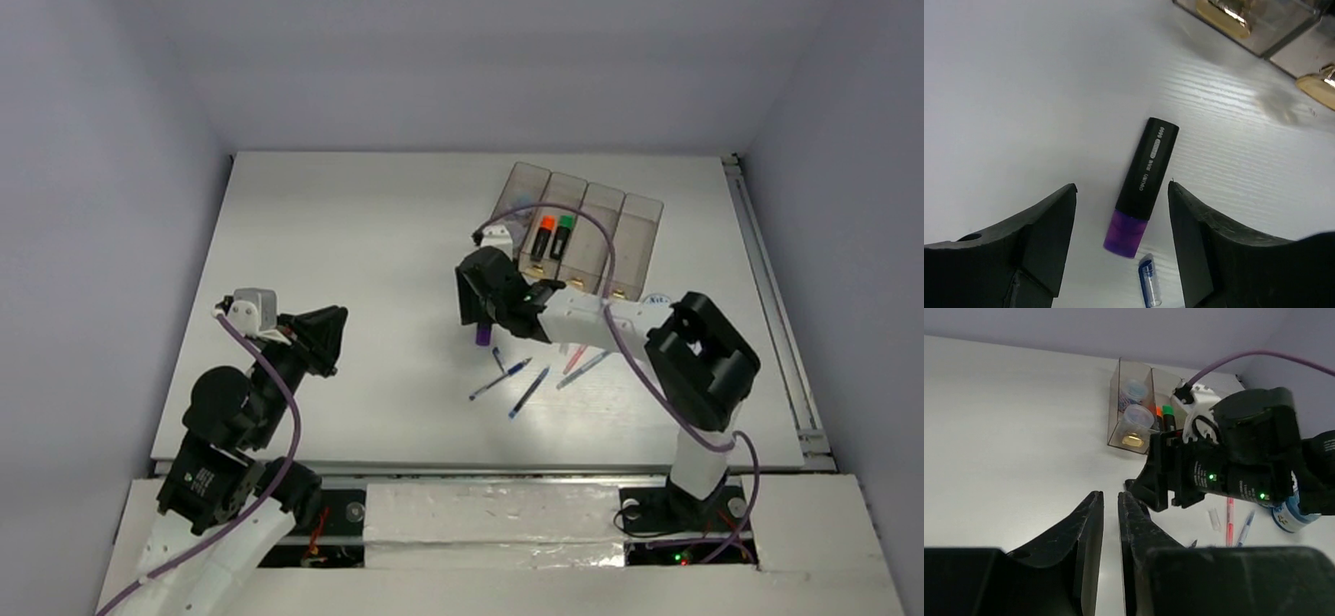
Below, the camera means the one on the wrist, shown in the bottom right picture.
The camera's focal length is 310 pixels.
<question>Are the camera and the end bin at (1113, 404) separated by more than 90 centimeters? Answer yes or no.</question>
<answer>no</answer>
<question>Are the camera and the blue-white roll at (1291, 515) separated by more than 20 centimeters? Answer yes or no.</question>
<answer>yes</answer>
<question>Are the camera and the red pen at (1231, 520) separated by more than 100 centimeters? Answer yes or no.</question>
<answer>no</answer>
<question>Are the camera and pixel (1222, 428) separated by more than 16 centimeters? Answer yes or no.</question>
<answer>yes</answer>
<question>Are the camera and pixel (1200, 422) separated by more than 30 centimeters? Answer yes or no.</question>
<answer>yes</answer>
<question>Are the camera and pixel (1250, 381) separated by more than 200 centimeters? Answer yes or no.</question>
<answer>no</answer>
